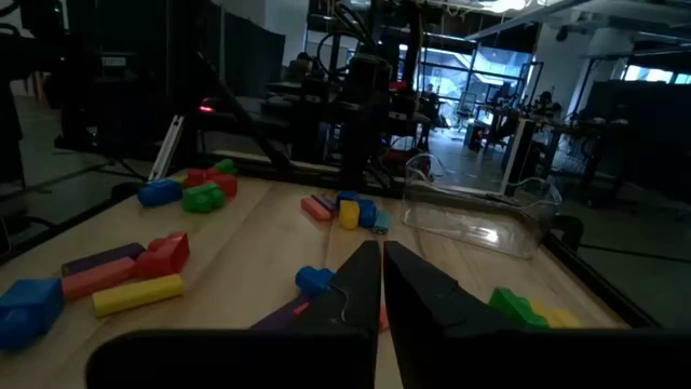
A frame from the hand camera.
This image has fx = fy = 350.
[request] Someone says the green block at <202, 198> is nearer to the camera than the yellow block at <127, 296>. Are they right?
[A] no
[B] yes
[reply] [A] no
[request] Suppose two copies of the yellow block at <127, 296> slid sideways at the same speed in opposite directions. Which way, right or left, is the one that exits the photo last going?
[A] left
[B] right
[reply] [B] right
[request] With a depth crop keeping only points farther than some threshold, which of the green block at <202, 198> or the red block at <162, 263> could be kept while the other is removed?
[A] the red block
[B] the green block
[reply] [B] the green block
